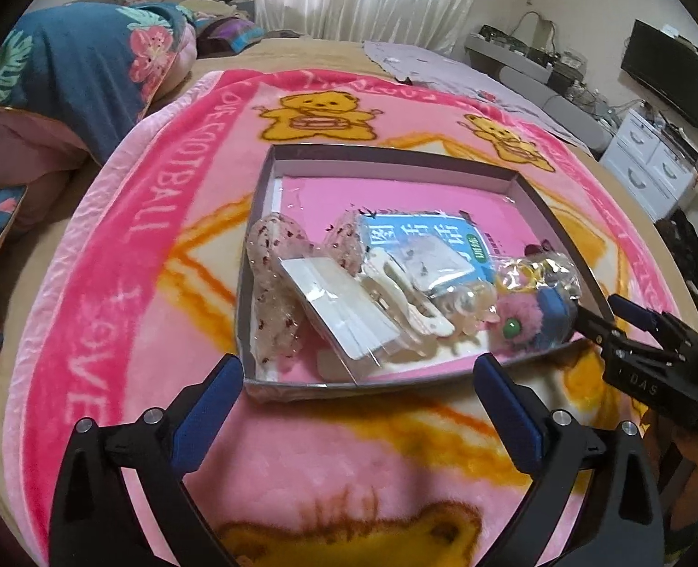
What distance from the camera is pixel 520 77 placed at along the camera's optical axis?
143.3cm

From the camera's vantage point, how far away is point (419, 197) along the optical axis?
281 millimetres

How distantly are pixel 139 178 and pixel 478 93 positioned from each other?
2.819 ft

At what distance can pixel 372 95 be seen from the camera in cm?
46.8

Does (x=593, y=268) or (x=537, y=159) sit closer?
(x=593, y=268)

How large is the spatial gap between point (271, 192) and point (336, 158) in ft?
0.249

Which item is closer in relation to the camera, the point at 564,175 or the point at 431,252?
the point at 431,252

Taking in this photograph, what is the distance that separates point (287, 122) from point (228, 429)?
381 mm

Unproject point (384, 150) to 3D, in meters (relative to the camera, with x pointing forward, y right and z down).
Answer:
(0.270, 0.036, -0.138)

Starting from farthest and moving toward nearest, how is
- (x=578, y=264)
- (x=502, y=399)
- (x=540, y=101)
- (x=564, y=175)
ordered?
(x=540, y=101), (x=564, y=175), (x=578, y=264), (x=502, y=399)

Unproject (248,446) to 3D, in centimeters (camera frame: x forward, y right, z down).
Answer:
(13.2, -5.6, 9.0)

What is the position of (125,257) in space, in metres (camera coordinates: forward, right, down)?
(0.196, -0.200, -0.023)

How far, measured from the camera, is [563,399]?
0.165 meters

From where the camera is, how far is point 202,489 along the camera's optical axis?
0.110 m

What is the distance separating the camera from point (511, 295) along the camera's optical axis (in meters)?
0.179

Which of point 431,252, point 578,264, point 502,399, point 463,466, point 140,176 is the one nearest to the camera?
point 502,399

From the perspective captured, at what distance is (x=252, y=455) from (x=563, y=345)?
0.209m

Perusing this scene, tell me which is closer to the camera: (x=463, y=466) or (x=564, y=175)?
(x=463, y=466)

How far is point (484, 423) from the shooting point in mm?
153

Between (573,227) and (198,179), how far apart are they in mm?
495

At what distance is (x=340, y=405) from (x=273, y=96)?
50.3 cm

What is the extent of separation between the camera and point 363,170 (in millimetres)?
281

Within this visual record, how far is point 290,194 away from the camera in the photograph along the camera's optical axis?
0.258 meters
